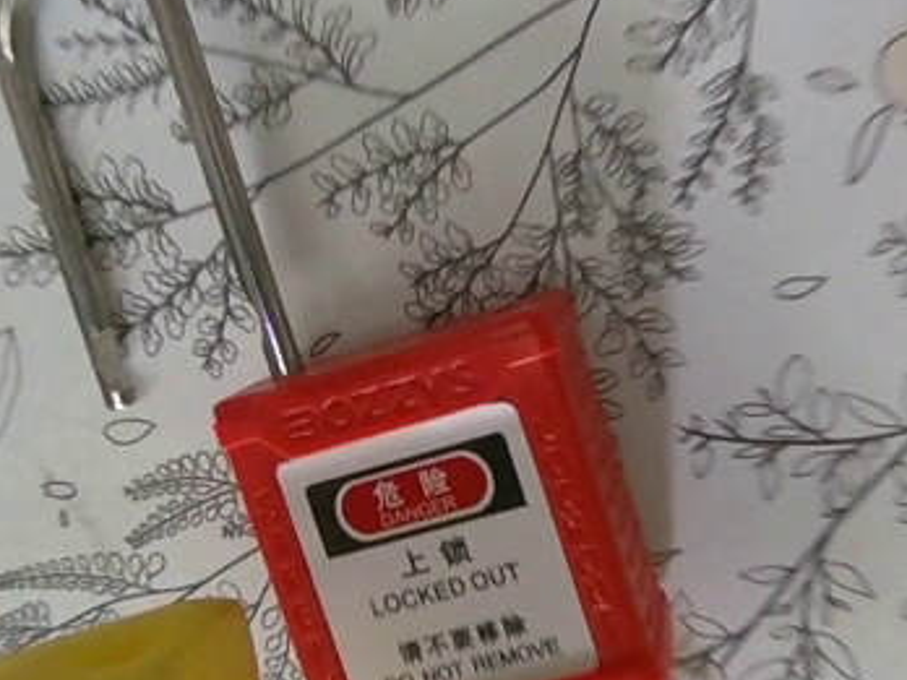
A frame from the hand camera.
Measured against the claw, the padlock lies left.
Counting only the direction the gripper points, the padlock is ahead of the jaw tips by 16 mm.
